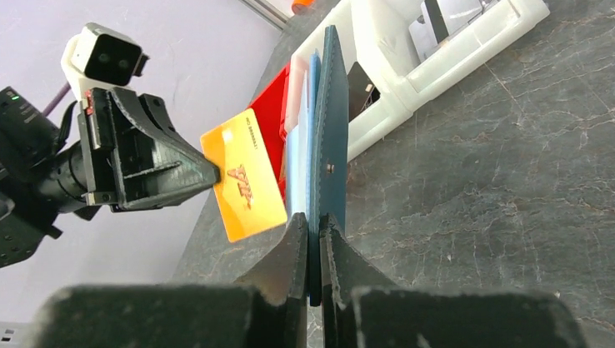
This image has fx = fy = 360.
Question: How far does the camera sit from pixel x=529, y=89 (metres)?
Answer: 0.256 metres

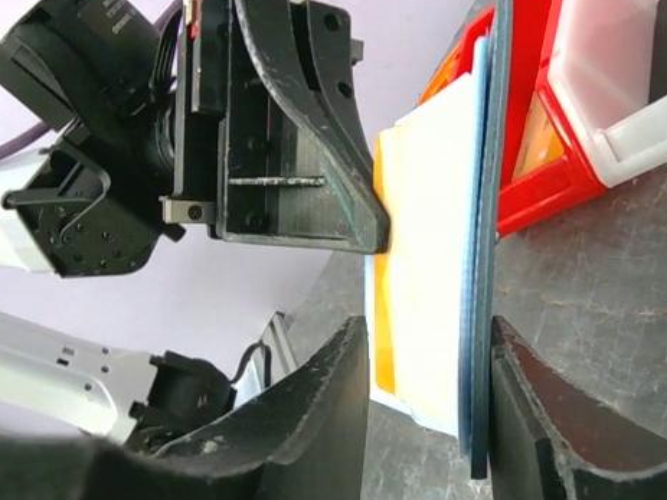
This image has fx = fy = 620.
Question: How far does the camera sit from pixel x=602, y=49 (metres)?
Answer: 0.337 metres

